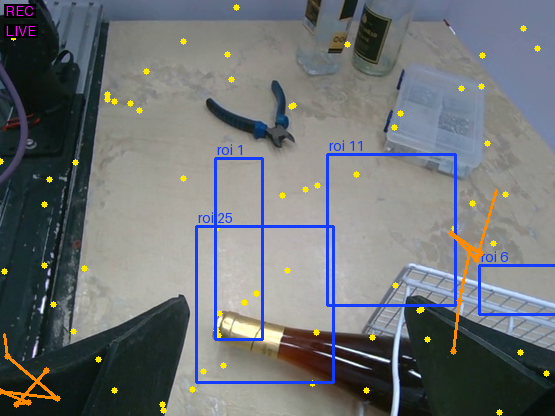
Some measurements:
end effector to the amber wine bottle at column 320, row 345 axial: 0.082 metres.
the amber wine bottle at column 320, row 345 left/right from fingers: Right: 0.019 metres.
